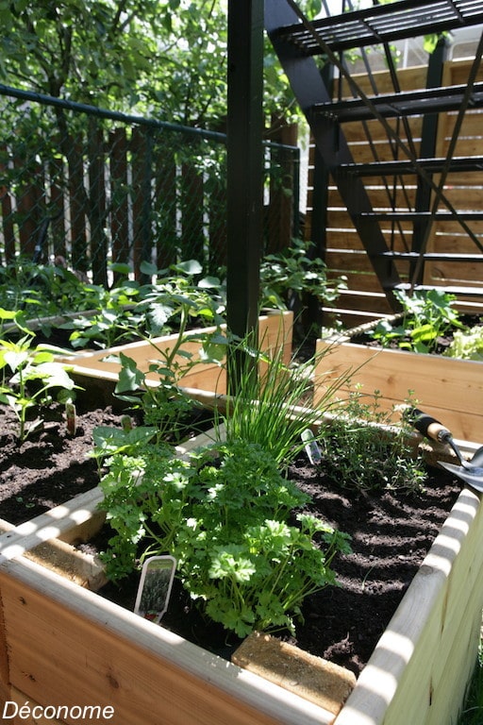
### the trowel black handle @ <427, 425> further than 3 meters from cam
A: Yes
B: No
B: No

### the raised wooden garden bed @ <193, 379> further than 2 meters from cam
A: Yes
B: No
A: Yes

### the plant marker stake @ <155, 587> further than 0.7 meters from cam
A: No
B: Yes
B: Yes

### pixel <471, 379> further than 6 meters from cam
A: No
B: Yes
A: No

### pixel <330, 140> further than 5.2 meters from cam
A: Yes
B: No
B: No

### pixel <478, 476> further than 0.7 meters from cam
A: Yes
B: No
A: Yes

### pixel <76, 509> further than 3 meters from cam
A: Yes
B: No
B: No

